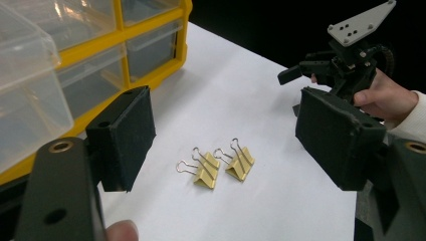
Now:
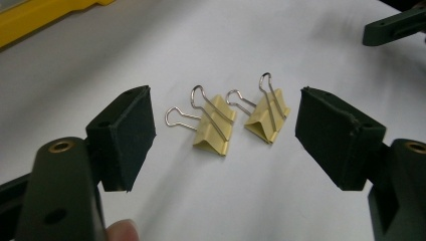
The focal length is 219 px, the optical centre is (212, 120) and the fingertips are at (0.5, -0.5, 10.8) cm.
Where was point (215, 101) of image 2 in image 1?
[206, 156]
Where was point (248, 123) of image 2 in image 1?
[227, 168]
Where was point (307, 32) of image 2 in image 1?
[267, 107]
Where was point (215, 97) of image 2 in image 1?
[206, 153]
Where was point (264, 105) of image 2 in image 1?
[236, 157]
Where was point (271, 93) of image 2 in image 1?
[239, 150]
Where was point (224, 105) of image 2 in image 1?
[212, 158]
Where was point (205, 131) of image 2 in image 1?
[200, 173]
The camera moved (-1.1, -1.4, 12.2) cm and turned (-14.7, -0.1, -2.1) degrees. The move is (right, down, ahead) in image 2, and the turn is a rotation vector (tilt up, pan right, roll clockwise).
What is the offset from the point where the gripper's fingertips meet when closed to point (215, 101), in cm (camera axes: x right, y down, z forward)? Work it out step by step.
Match in image 1: (206, 156)
Lens distortion: small
Without the rotation = (206, 156) rotated by (14.7, 0.1, 2.1) degrees = (206, 99)
Disparity in x = 206 - 215 = -9 px, too small to triangulate
Estimated depth ~ 17.1 cm
Right of the camera = (x - centre x) * depth / focal length = (215 - 212) * 17.1 / 219 = 0.2 cm
Down from the camera = (y - centre y) * depth / focal length = (101 - 120) * 17.1 / 219 = -1.5 cm
From the fingertips = (right, down, depth) - fingertips = (0.2, -1.5, 17.1) - (0.5, -0.5, 10.8) = (-0.3, -1.0, 6.3) cm
Is that point where the fingertips would close? no
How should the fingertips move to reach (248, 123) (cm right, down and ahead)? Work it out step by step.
Match in image 1: (227, 168)
Lens distortion: small
Without the rotation = (227, 168) rotated by (14.7, 0.1, 2.1) degrees = (226, 112)
Disparity in x = 226 - 248 = -22 px
Pixels from centre = 226 - 212 = 14 px
Depth = (focal length * move right - pixels from centre * move ahead) / disparity = (219 * (-1.1) - 14 * 12.2) / (-22) = (-240.9 - 170.8) / (-22) = -411.7 / (-22) = 18.7 cm
Right of the camera = (x - centre x) * depth / focal length = (248 - 212) * 18.7 / 219 = 3.1 cm
Down from the camera = (y - centre y) * depth / focal length = (123 - 120) * 18.7 / 219 = 0.3 cm
From the fingertips = (right, down, depth) - fingertips = (3.1, 0.3, 18.7) - (0.5, -0.5, 10.8) = (2.6, 0.8, 7.9) cm
Is that point where the fingertips would close? no
